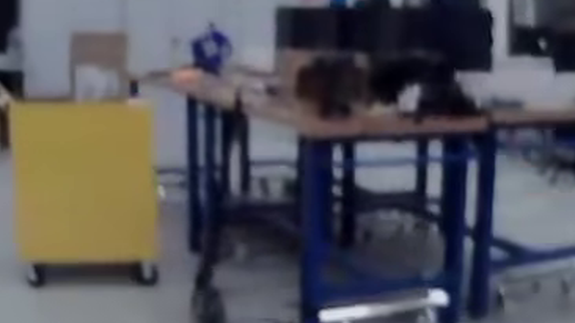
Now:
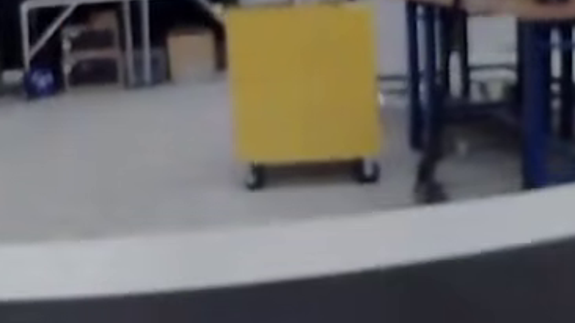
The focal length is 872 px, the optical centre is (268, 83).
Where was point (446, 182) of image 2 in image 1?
[225, 288]
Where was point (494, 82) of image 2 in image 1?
[274, 178]
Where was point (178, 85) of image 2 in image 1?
out of view
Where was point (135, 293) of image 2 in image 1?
out of view
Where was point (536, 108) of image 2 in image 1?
[312, 220]
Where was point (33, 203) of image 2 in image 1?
out of view
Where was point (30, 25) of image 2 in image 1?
out of view
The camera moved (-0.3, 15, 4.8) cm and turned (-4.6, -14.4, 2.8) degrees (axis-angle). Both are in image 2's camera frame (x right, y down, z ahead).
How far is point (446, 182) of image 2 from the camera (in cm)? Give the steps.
In image 1: (225, 288)
Lens distortion: too large to triangulate
Estimated depth ≈ 388.5 cm
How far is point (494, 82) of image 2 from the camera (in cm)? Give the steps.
In image 1: (274, 178)
Lens distortion: too large to triangulate
Estimated depth ≈ 567.3 cm
